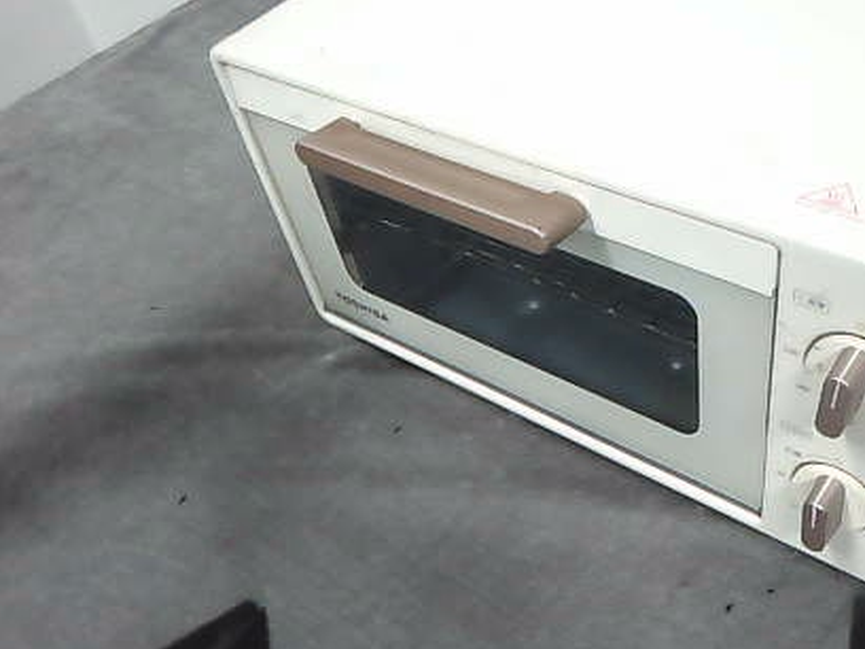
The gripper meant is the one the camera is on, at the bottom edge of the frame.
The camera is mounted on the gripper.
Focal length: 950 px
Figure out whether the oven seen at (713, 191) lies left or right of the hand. Right.
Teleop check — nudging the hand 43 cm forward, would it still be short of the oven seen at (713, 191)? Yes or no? No.
